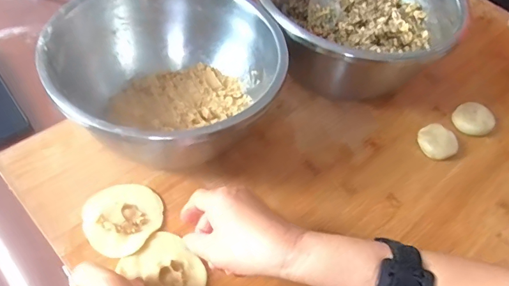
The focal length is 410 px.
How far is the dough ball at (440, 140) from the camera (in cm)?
49.2
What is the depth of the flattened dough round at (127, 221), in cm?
40.8
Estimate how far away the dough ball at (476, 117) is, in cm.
51.6
